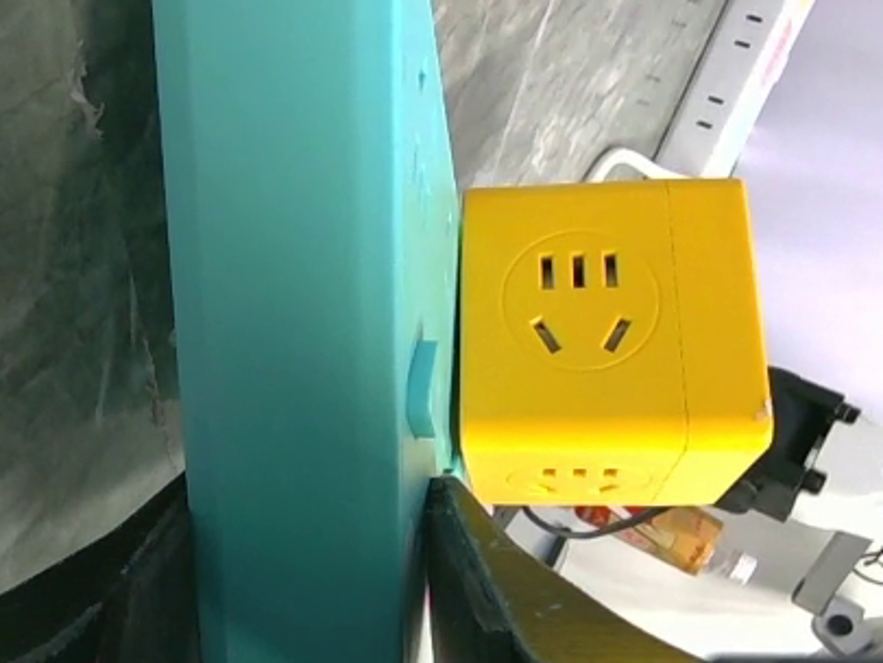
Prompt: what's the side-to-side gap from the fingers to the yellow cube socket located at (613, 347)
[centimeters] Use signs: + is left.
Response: -5.4

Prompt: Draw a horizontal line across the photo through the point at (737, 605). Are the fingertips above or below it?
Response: above

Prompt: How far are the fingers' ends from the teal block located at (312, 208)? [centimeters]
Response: 6.1

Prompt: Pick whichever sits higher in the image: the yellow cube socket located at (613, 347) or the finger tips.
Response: the yellow cube socket located at (613, 347)

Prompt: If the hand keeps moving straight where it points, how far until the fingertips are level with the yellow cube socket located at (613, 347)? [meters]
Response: 0.030

